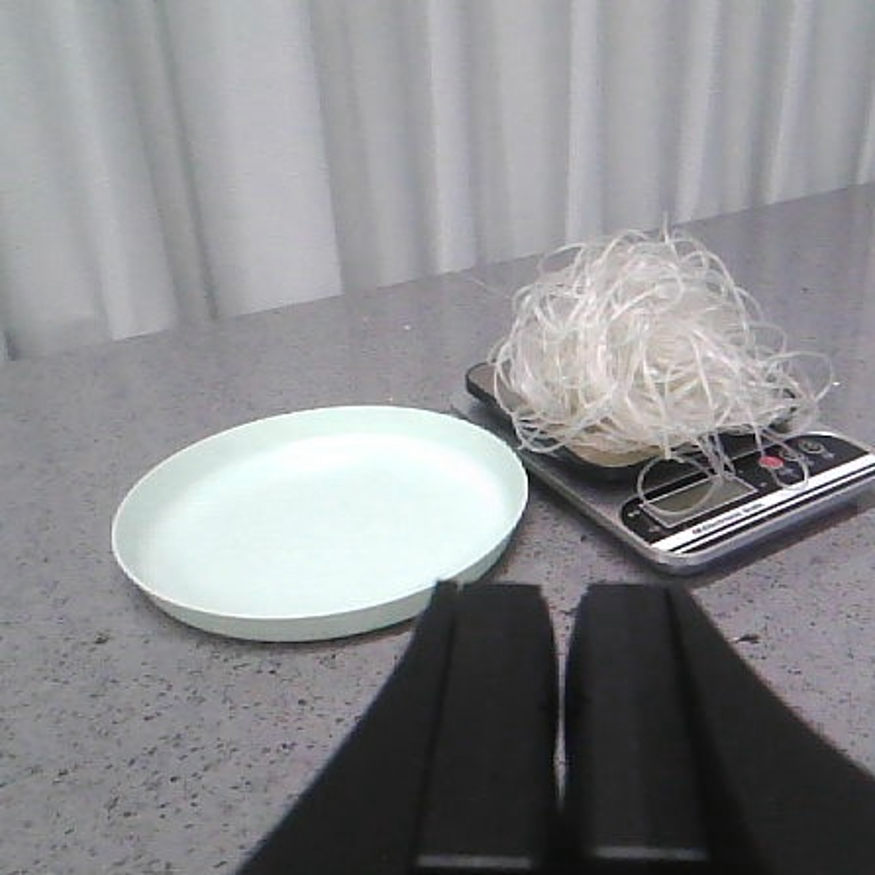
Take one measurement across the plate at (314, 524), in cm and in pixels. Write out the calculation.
Real span: about 17.8 cm
Edge pixels: (116, 555), (527, 492)
Apparent span = sqrt((527 - 116)^2 + (555 - 492)^2) = 416 px
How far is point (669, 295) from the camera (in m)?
0.450
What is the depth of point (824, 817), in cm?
7.1
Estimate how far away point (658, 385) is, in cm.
43.4
